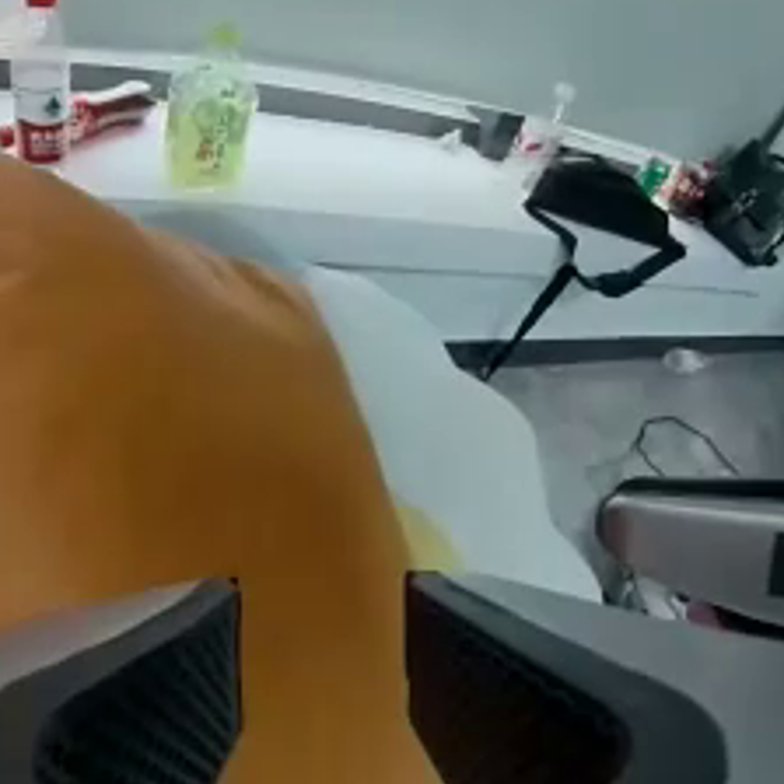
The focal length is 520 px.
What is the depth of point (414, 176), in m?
0.865
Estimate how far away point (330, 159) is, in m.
0.822
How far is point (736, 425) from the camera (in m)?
1.307
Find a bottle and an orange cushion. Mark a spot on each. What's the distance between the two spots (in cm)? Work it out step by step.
Bottle: pixel (215, 92), depth ≈ 57.0 cm
Orange cushion: pixel (127, 411), depth ≈ 23.0 cm
Difference in the image plane ≈ 30.8 cm
Depth difference = 57.0 - 23.0 = 34.0 cm
Straight-line distance = √(difference in the image plane² + depth difference²) = √(30.8² + 34.0²) = 45.9 cm
